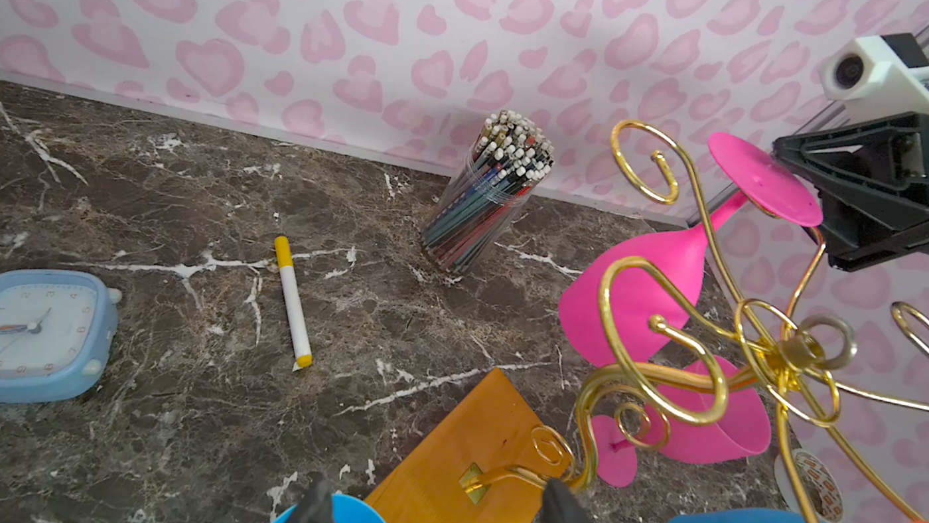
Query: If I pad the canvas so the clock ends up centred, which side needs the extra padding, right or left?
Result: Left.
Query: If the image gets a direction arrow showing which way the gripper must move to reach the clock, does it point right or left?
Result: Left.
